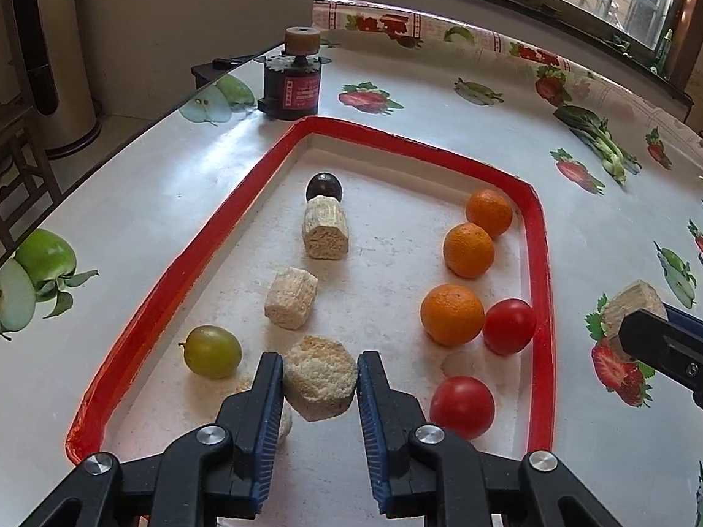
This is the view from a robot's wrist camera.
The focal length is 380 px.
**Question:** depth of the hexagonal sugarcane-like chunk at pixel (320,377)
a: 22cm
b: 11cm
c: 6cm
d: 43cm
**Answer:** b

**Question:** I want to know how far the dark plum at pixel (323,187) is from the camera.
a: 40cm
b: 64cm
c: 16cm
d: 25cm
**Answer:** d

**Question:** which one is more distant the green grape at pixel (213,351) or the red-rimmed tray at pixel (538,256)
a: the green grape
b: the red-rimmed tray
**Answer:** b

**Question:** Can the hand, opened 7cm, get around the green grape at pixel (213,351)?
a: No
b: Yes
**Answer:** b

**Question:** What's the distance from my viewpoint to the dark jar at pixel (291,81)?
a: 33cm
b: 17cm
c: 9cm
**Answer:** a

